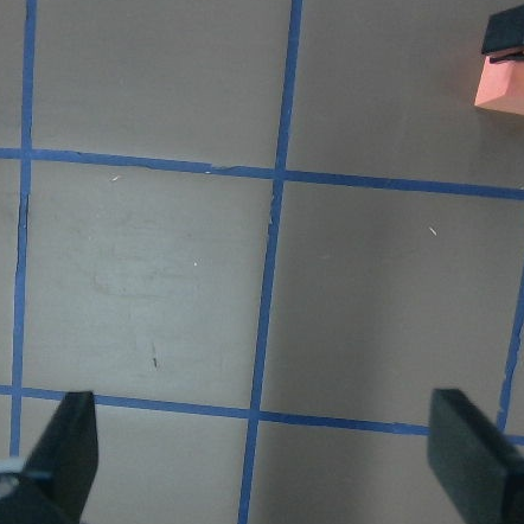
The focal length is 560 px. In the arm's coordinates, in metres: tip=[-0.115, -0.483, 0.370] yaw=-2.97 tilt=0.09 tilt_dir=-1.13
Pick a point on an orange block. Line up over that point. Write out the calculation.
Orange block: at (518, 88)
Where the gripper would land: (252, 258)
Offset right in the picture ~ 0.211 m
Offset up in the picture ~ 0.139 m
Picture right, in the arm's axes = (cos(yaw), sin(yaw)) = (cos(-2.97), sin(-2.97)) = (-0.985, -0.171)
Picture up, in the arm's axes = (-sin(yaw), cos(yaw)) = (0.171, -0.985)
Move = offset right * picture right + offset up * picture up = 0.211 * (-0.985, -0.171) + 0.139 * (0.171, -0.985) = (-0.184, -0.173) m
Target = tip + move = (-0.115, -0.483) + (-0.184, -0.173) = (-0.299, -0.656) m
Distance to move = sqrt((-0.184)**2 + (-0.173)**2) = 0.253 m
Already lined up (within 0.02 m)? 0.253 >= 0.02, so no
